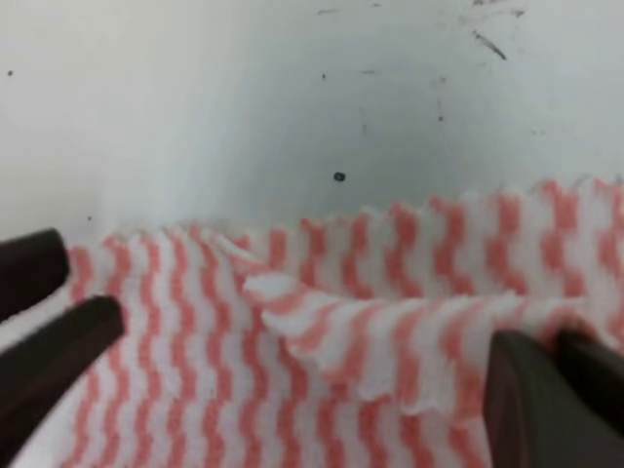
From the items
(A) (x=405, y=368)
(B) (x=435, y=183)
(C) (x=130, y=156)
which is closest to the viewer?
(A) (x=405, y=368)

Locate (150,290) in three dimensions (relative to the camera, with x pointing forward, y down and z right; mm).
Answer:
(204, 13, -52)

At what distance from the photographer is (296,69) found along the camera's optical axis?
20.1cm

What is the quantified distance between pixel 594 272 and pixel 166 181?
0.471 feet

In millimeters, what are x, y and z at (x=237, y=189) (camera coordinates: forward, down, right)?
(204, -21, -22)

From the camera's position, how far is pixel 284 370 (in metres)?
0.178

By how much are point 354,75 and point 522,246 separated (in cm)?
7.8

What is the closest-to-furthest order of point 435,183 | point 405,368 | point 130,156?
point 405,368 < point 435,183 < point 130,156

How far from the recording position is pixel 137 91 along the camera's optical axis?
227 millimetres

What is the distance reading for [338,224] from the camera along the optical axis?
7.19 inches

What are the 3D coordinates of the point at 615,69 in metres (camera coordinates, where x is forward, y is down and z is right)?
(0.161, -0.049, 0.085)

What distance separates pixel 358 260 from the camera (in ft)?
0.582

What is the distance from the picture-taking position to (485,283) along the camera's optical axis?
0.158 metres

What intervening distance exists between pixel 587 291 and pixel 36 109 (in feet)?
0.715

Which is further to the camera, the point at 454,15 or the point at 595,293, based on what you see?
the point at 454,15

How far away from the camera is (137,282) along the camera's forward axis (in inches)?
8.16

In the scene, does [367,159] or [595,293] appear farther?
[367,159]

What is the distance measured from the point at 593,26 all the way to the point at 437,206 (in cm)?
6.4

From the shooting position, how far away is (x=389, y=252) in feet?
0.571

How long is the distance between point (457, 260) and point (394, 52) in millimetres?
71

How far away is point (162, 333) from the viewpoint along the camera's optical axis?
7.83 inches
